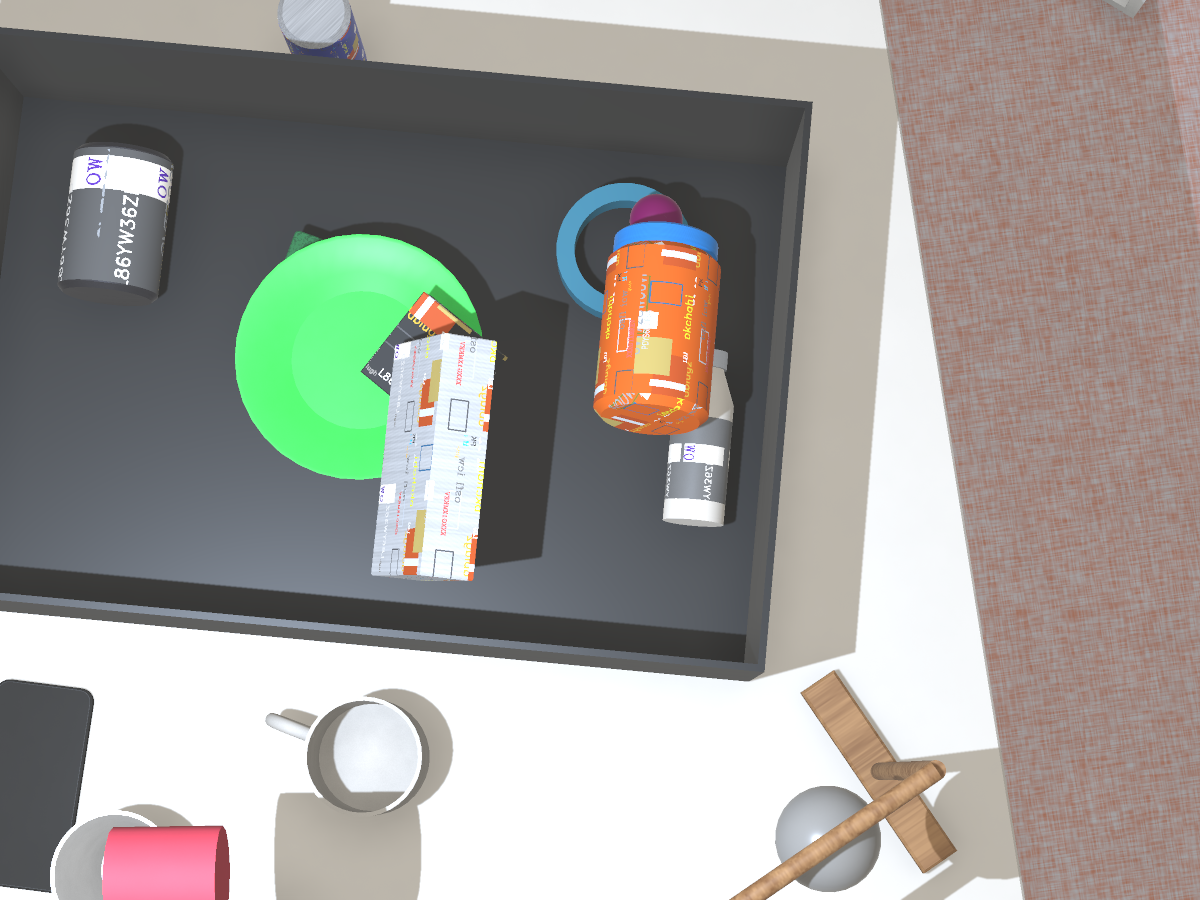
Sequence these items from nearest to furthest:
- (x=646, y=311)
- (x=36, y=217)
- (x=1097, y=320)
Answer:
(x=646, y=311)
(x=36, y=217)
(x=1097, y=320)

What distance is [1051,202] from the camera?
8.661 feet

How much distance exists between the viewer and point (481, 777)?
1809mm

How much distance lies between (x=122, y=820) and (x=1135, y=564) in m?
1.254

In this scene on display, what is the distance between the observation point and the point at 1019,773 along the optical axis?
255.8cm

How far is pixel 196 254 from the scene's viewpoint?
6.097 ft

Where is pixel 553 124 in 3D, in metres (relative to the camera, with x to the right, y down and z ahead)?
(-0.035, -0.242, 1.809)

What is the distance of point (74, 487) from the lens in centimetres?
183.4

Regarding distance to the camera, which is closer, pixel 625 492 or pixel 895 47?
pixel 625 492

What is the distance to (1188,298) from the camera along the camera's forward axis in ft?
8.616

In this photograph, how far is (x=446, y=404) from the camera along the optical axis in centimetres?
166.3

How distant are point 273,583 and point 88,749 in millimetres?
184

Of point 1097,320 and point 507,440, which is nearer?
point 507,440

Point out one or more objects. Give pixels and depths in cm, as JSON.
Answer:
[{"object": "mug", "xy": [361, 755], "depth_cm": 180.7}, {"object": "jar", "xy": [658, 329], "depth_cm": 173.2}]

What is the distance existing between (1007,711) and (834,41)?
93.7cm

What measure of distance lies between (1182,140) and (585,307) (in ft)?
3.477

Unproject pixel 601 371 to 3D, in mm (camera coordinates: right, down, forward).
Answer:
(1, -56, 1749)

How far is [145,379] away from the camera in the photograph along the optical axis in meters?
1.845
